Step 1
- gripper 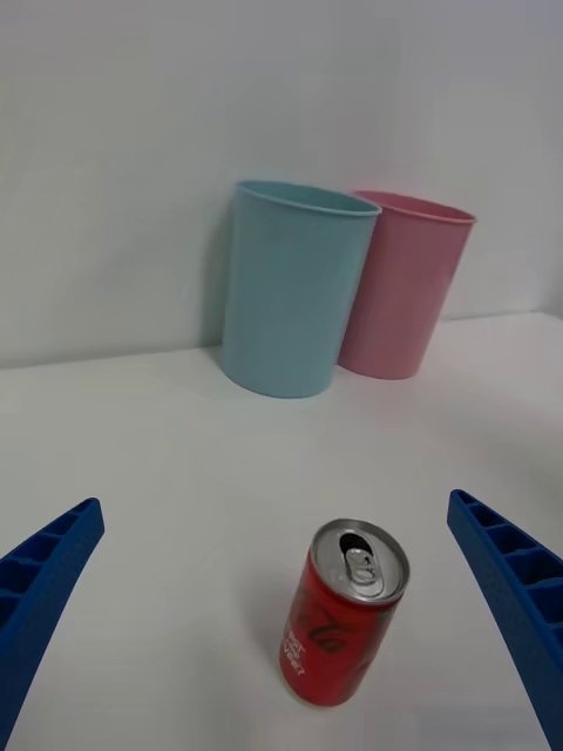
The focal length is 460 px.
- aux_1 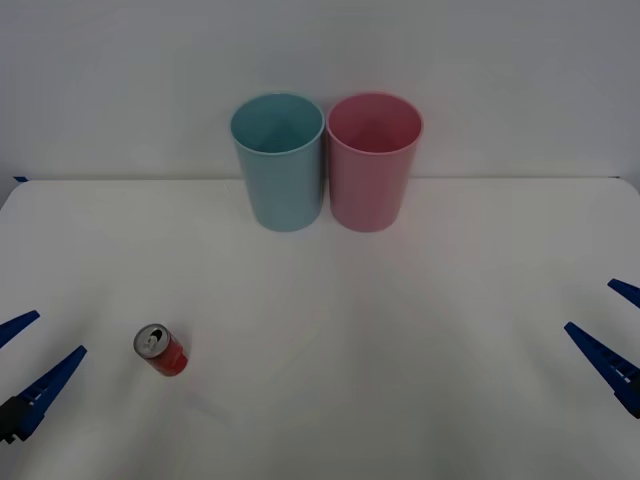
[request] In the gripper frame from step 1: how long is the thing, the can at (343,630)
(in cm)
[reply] 11.1
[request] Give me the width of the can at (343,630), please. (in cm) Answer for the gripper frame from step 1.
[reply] 5.0
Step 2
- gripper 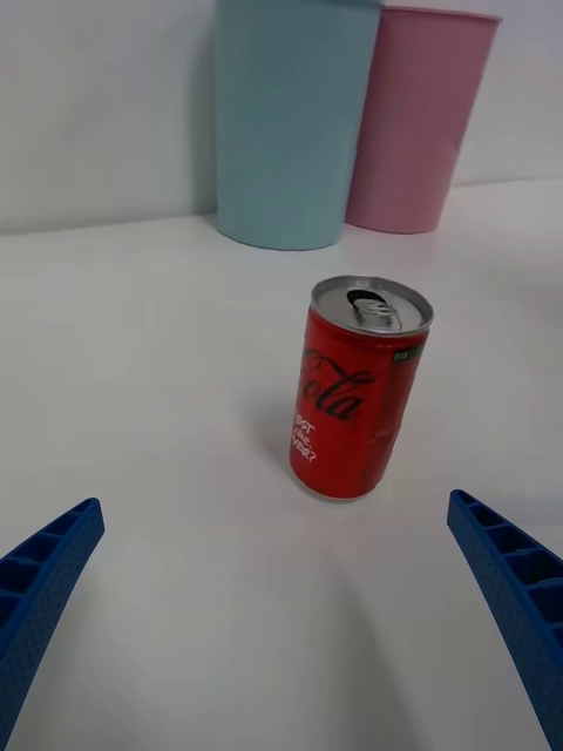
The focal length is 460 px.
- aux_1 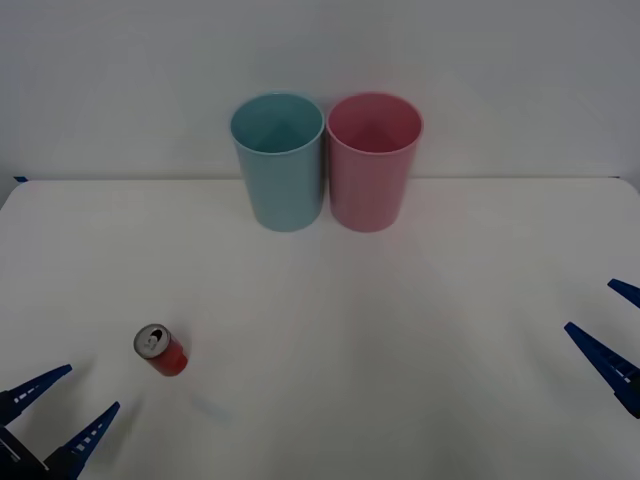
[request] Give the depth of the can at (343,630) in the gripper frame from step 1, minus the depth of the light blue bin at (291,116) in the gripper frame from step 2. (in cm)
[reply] -20.0
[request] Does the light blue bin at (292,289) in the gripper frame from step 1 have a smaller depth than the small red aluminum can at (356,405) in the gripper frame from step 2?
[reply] No.
